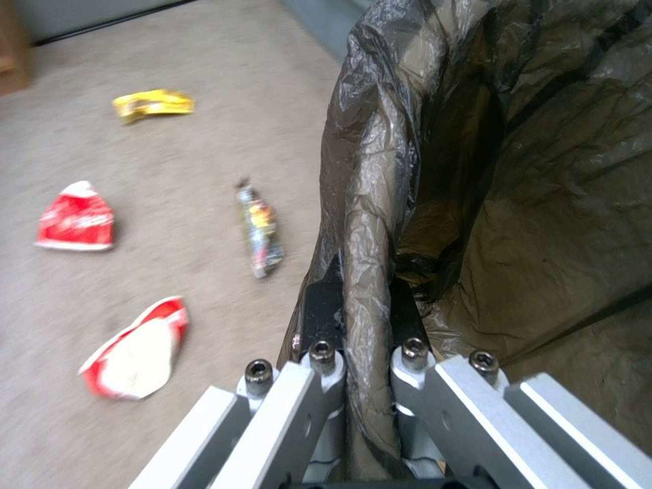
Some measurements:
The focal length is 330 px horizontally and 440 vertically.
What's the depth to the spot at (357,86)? 13.0 cm
